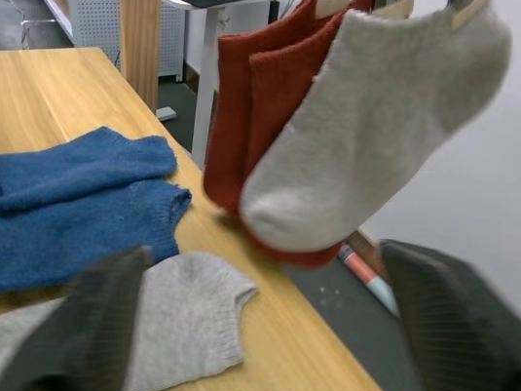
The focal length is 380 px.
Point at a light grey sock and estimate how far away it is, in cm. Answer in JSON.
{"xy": [400, 84], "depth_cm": 20.0}
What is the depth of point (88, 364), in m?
0.063
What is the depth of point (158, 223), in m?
0.314
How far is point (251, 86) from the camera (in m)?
0.235
